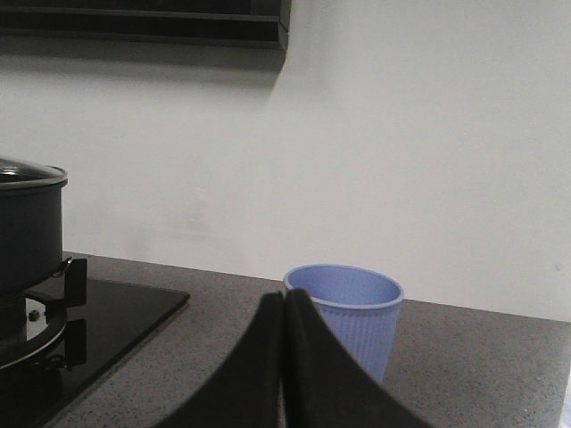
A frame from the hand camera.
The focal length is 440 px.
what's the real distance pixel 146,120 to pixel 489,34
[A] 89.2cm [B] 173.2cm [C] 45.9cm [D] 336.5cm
[C]
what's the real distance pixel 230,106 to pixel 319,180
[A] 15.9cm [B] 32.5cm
[A]
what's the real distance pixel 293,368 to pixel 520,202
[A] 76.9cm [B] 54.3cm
[B]
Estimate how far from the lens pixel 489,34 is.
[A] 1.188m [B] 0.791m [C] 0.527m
[C]
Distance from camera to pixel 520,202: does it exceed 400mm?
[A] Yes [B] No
[A]
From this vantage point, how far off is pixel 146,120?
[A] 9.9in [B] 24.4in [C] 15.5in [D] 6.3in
[B]
